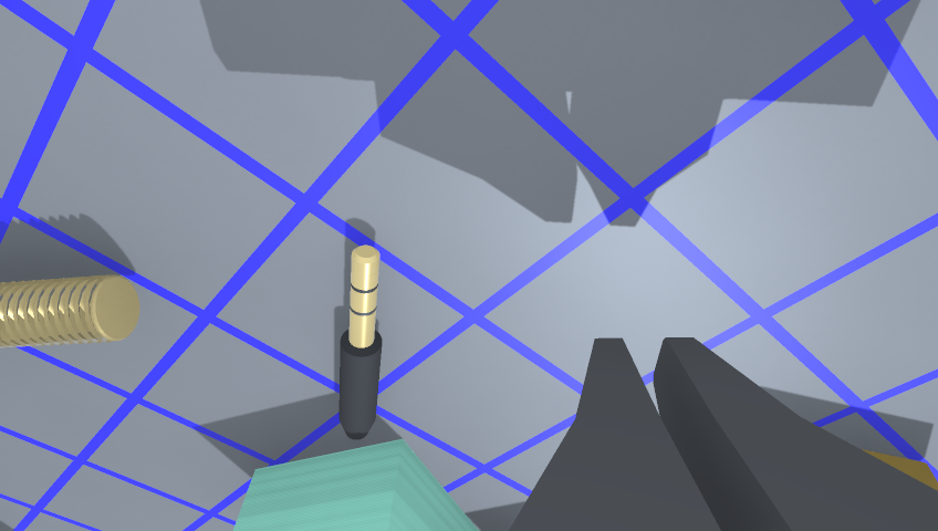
What's the straight-line gap from fingertip to the plug?
[A] 3 cm
[B] 7 cm
[C] 14 cm
[D] 2 cm
-> B
The point at (416,519), relative to the gripper: left side or right side?
[A] left
[B] right
-> A
How far does the hand have to reach forward to get level with the point at (135,168)?
[A] 1 cm
[B] 2 cm
[C] 7 cm
[D] 3 cm
-> D
how much further forward from the fingertips to the point at (164,478)
[A] 2 cm
[B] 4 cm
-> B
